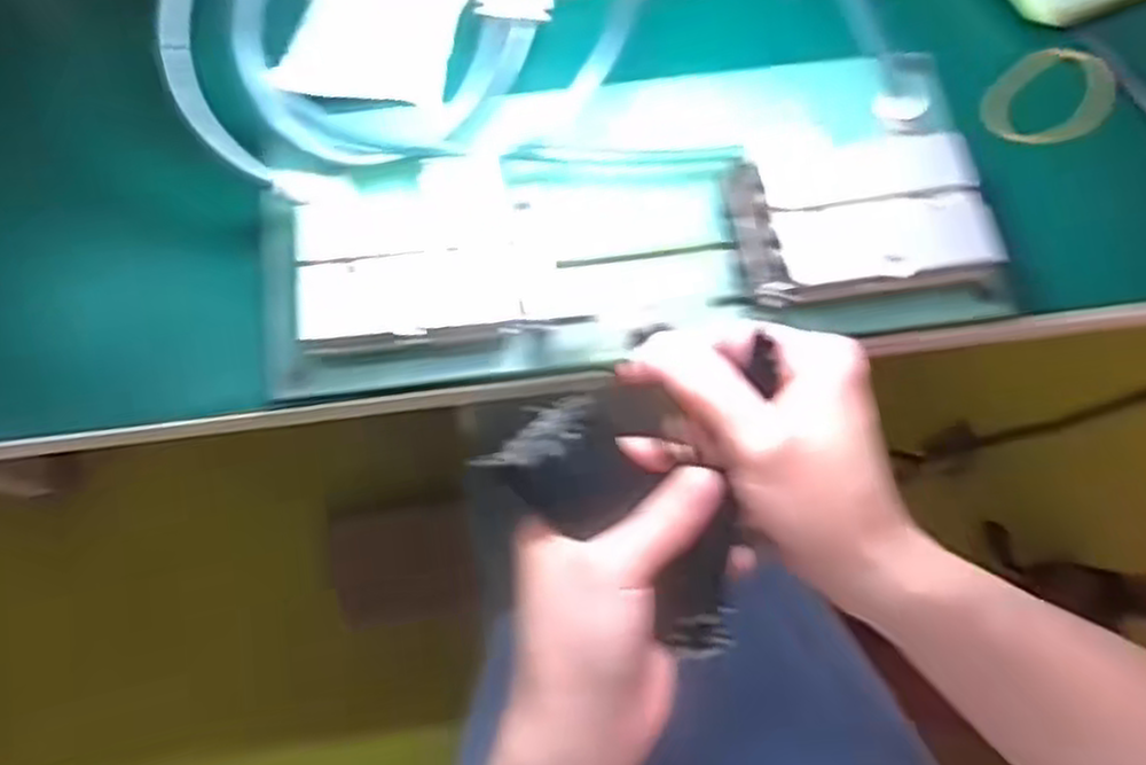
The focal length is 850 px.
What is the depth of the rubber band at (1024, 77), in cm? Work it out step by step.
Edge pixels: (980, 99), (1116, 99)
True size ~ 5.8 cm
Size in pixels = 1116 - 980 = 136 px
Depth = focal length * true size / size in pixels = 850 * 5.8 / 136 = 36.2 cm
